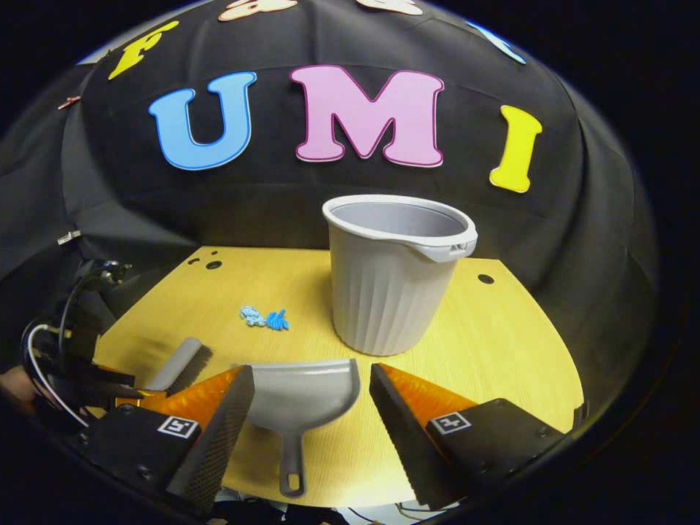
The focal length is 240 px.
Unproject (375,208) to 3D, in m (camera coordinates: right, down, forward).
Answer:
(0.045, -0.103, 0.387)

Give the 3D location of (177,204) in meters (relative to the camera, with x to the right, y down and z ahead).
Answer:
(-0.530, -0.217, 0.564)

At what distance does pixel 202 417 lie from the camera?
0.064 metres

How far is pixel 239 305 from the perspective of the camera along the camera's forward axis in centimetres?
47.0

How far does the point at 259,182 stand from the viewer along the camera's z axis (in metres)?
0.551

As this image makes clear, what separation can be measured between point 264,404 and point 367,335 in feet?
0.639

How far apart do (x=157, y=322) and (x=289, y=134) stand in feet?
1.966

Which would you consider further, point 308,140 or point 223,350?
point 308,140

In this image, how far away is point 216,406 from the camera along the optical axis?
0.077 meters

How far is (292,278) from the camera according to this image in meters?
0.579

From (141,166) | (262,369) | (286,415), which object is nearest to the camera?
(286,415)

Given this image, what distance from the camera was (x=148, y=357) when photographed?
284 millimetres

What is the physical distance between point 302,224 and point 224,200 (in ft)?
0.799

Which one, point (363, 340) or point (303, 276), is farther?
point (303, 276)

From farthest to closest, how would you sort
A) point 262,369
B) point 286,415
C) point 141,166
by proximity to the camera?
point 141,166
point 262,369
point 286,415

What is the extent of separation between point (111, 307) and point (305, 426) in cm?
88.7

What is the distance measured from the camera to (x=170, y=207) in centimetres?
56.6

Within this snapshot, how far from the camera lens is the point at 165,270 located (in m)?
0.651

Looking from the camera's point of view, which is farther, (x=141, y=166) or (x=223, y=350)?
(x=141, y=166)

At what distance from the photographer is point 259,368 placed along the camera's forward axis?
0.311m

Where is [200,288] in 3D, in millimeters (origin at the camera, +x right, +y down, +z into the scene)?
(-385, 77, 514)

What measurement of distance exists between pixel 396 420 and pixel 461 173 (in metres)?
0.614

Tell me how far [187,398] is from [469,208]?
70.1cm
